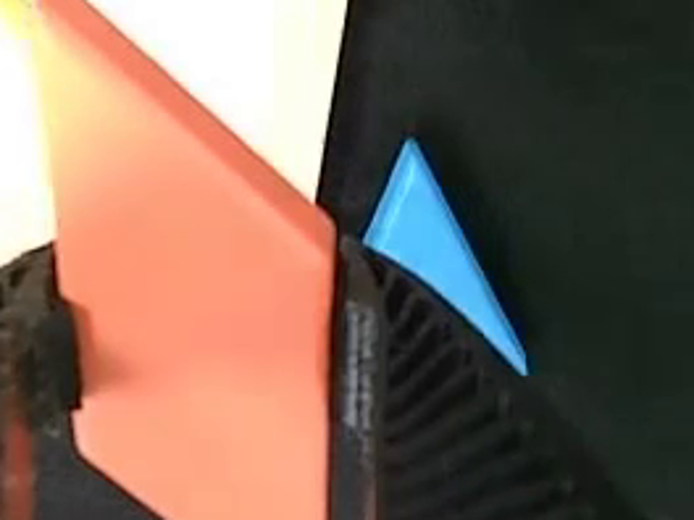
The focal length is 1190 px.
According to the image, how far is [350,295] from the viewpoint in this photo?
0.12 m

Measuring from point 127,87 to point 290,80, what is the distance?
0.254 ft

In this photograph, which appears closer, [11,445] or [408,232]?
[11,445]

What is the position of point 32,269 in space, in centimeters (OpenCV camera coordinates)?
(-3.4, 0.1, 13.0)

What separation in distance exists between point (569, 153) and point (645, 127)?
0.041ft

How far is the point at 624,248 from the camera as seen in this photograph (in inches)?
8.17

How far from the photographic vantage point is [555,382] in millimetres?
224

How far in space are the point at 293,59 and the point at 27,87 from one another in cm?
4.3

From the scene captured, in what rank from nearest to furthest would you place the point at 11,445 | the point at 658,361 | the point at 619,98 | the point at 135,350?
the point at 11,445
the point at 135,350
the point at 619,98
the point at 658,361

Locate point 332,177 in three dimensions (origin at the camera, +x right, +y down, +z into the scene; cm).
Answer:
(-0.2, -1.4, 19.9)

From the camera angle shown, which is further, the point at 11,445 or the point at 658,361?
the point at 658,361

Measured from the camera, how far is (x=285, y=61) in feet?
0.60

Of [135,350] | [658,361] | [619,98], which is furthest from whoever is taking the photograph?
[658,361]

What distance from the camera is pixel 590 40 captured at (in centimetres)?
18.6

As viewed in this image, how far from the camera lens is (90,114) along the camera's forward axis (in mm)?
112

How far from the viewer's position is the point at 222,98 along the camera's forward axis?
0.620 ft

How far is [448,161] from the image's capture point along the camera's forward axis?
19.8 cm

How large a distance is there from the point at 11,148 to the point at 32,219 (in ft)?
0.04

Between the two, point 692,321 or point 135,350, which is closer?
point 135,350

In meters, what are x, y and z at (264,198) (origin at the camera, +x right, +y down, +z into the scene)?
(-0.008, -0.006, 0.116)

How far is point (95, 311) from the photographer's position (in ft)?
0.42

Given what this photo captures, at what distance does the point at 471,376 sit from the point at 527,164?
92mm

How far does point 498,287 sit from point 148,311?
0.10m
